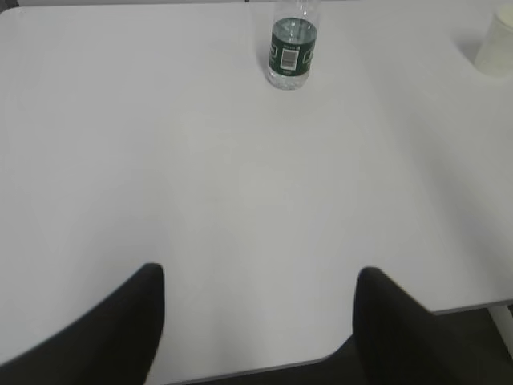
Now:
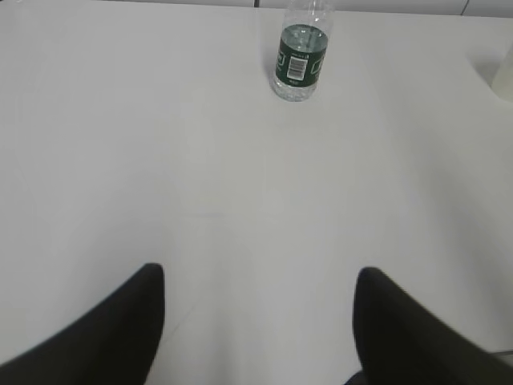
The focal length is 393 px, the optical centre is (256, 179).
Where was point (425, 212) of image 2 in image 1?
[415, 185]
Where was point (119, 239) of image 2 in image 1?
[136, 227]
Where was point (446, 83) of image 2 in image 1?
[432, 64]
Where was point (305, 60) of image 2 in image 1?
[297, 51]
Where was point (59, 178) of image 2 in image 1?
[76, 175]
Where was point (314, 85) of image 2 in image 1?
[307, 73]
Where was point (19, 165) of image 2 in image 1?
[38, 165]
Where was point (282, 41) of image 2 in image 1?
[274, 34]
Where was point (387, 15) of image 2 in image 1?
[373, 1]
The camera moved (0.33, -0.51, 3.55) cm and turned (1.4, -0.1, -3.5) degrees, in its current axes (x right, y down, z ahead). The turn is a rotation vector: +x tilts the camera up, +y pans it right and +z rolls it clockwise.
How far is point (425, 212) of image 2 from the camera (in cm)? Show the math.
In image 1: (415, 185)
Lens distortion: small
With the camera's turn undone = (415, 185) rotated by (-1.4, 0.1, 3.5) degrees = (415, 204)
Shift in x = 415 − 425 = -10 px
Pixels from centre = 415 − 256 = 159 px
Depth = (focal length × move right − pixels from centre × move ahead) / shift = (393 × 0.33 − 159 × 3.55) / (-10) = (129.69 − 564.45) / (-10) = -434.76 / (-10) = 43.5 cm
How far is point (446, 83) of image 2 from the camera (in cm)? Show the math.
In image 1: (432, 64)
Lens distortion: small
With the camera's turn undone = (432, 64) rotated by (-1.4, 0.1, 3.5) degrees = (438, 85)
Shift in x = 438 − 446 = -8 px, too small to triangulate
Estimated depth ≈ 58.6 cm
